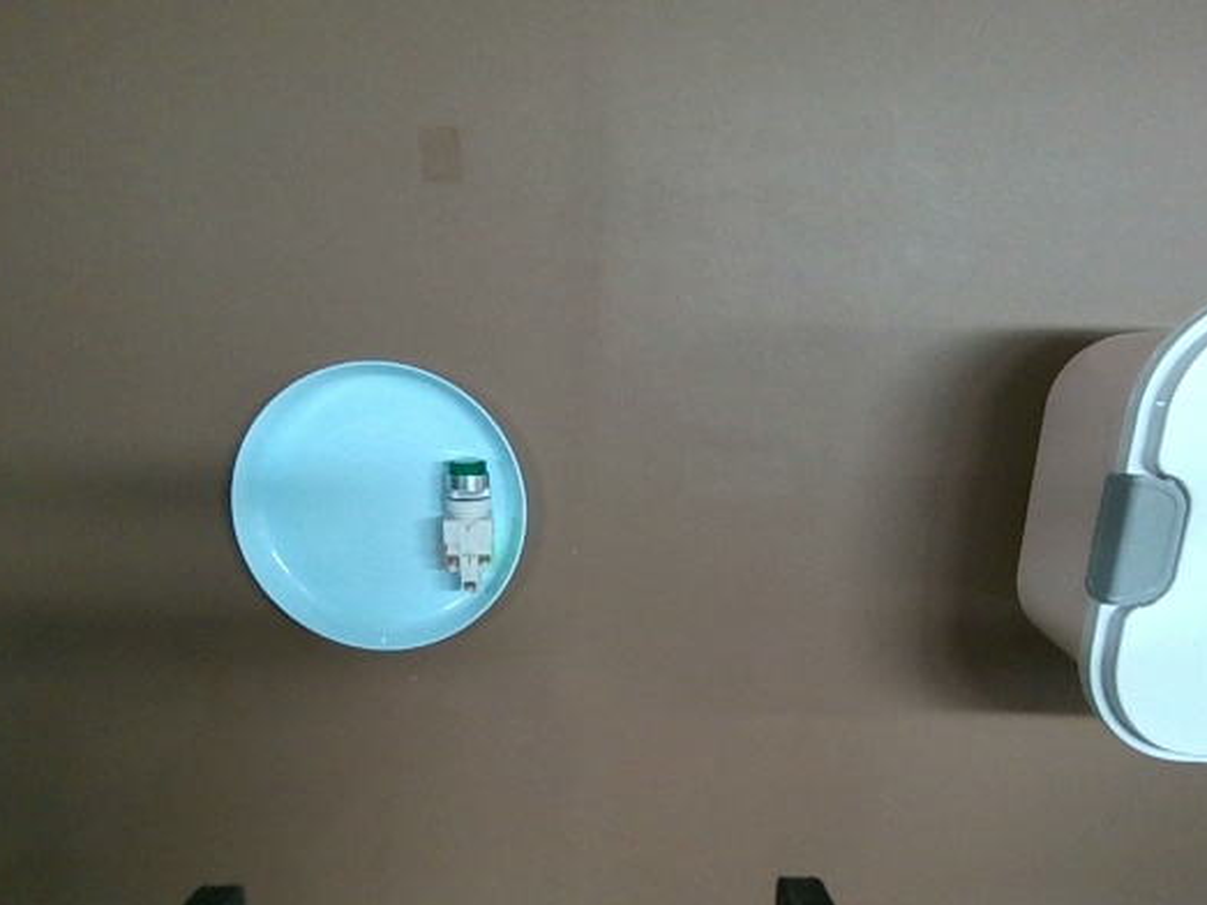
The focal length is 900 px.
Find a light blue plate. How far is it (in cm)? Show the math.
Pixel: (342, 460)
Edge pixels: (231, 506), (525, 506)
Apparent span = 525 − 231 = 294 px
Actual span ≈ 18.6 cm
Depth = focal length × actual span / apparent span = 900 × 18.6 / 294 = 56.9 cm
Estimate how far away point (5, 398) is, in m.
0.56
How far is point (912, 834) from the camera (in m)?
0.64
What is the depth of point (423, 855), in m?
0.65
